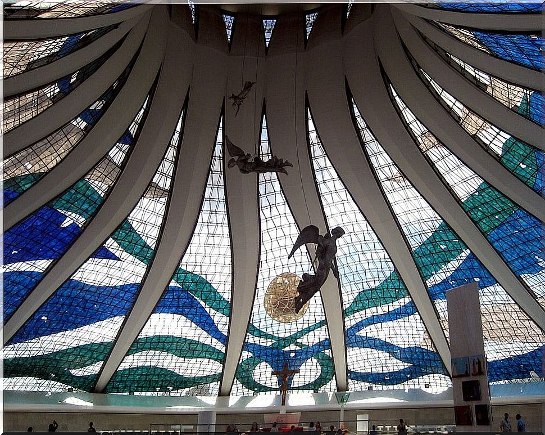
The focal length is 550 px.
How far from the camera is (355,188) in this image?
28875 millimetres

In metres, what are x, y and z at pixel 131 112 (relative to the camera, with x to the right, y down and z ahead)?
(-6.45, -4.79, 25.16)

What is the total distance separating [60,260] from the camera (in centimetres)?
2777

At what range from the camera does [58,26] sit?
57.5ft

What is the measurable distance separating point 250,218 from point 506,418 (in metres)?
16.0

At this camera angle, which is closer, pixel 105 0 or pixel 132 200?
pixel 105 0

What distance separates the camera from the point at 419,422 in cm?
3322

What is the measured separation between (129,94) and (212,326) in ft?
52.8

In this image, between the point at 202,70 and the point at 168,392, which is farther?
the point at 168,392

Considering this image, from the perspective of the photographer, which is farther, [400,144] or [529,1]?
[400,144]

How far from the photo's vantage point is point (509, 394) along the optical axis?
102ft

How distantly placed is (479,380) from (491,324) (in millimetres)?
14005

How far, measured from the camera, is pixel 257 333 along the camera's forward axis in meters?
35.1

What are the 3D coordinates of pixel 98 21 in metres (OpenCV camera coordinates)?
(-5.80, -6.50, 18.27)

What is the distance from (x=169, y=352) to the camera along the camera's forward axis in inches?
1403

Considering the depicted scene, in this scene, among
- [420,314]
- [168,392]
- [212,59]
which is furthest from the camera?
[168,392]

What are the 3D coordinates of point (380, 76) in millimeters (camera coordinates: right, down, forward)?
(5013, -6537, 25453)

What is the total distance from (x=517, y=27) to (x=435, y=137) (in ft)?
28.0

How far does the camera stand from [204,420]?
24859mm

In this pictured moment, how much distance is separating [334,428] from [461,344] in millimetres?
12505

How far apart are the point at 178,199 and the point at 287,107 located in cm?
750

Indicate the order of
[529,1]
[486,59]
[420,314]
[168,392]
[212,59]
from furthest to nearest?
[168,392]
[420,314]
[212,59]
[486,59]
[529,1]

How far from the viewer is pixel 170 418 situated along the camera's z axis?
3678 centimetres
